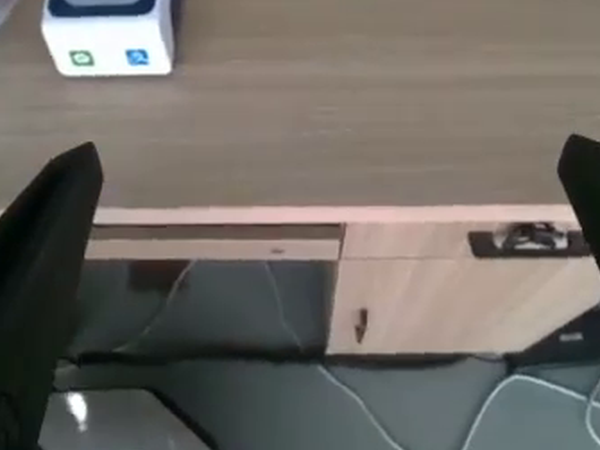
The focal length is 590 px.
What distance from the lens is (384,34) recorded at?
0.503 meters

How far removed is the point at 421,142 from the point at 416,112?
29 millimetres

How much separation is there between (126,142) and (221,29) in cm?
13.5

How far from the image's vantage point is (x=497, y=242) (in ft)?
1.737

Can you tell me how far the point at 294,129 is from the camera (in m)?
0.459

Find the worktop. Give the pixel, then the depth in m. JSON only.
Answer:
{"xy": [461, 31], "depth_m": 0.508}

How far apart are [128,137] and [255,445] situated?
84.4cm

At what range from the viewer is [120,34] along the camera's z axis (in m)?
0.434

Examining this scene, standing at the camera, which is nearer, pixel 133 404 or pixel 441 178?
pixel 441 178

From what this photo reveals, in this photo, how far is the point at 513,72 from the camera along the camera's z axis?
49.2cm

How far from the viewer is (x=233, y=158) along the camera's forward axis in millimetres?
446

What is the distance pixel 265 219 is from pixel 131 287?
723mm

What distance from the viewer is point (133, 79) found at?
0.474 meters

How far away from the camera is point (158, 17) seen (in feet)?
1.398

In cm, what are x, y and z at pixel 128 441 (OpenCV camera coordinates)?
(-28.6, 36.0, 98.8)

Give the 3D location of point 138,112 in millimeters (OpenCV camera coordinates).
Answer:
(-129, -91, 462)

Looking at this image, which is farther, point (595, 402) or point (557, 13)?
point (595, 402)

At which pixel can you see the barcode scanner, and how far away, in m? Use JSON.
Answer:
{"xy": [111, 0], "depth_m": 0.435}

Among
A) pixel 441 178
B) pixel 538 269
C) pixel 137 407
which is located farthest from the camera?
pixel 137 407
